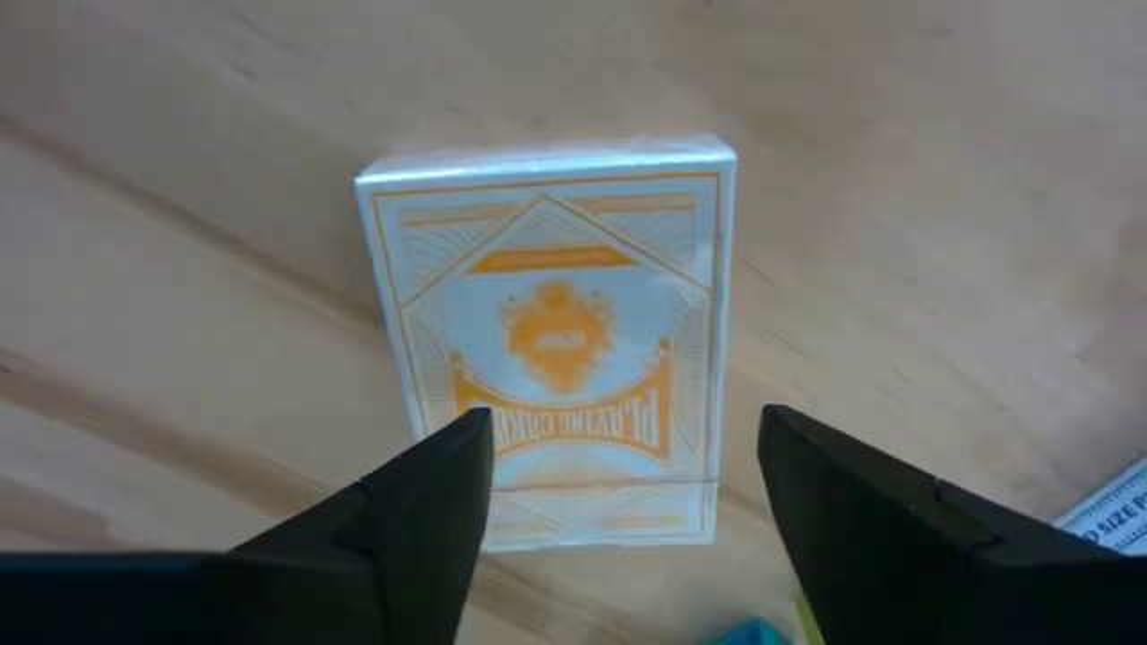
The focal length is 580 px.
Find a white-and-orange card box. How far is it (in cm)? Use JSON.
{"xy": [551, 248], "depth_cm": 10.4}
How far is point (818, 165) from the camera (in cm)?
11.5
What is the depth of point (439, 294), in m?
0.110
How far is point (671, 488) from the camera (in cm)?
13.3
